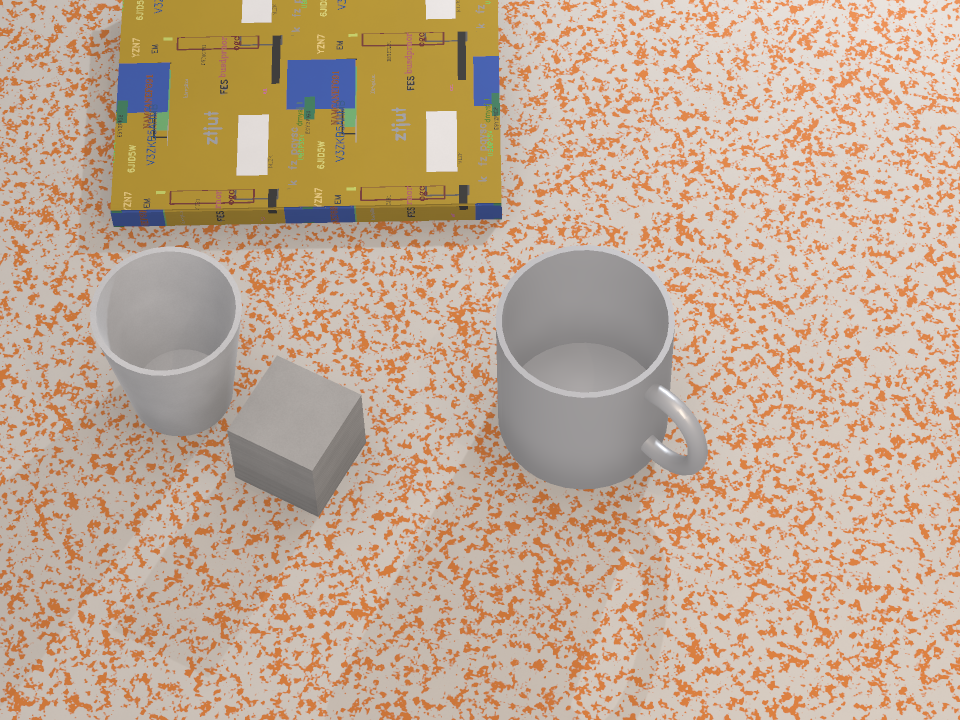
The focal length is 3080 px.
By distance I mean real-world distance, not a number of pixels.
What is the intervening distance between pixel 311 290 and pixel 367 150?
0.086 meters

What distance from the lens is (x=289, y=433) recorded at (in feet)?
5.033

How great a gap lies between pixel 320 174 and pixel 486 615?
0.272m

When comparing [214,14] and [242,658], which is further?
[214,14]

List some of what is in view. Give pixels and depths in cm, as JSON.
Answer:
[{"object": "cup", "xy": [171, 332], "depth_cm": 160.1}, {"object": "book", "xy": [306, 112], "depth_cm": 167.6}]

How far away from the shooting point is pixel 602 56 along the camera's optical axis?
1710 mm

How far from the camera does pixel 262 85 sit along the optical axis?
1686 millimetres

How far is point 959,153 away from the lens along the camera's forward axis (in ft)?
5.488

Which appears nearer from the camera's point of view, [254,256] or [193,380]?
[193,380]

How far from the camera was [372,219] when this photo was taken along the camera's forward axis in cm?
165.4

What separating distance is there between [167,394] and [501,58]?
0.996 ft

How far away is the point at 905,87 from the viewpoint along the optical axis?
1.696 metres

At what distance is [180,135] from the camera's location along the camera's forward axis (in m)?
1.670

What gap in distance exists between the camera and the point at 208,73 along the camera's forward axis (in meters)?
1.691

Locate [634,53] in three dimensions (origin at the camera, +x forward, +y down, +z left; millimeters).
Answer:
(1711, -170, -86)

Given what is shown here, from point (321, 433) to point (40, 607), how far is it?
166mm

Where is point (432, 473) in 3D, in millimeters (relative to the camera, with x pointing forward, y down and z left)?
(1577, 58, 24)
